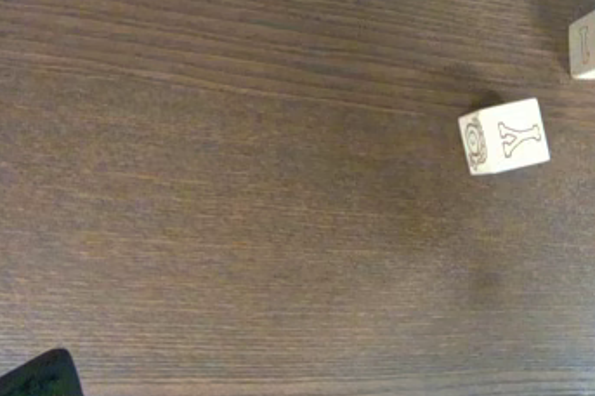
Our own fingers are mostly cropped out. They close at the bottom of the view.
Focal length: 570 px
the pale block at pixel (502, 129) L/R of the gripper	right
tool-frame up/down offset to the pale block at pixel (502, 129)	down 2.2 centimeters
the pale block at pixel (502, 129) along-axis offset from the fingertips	17.5 centimeters
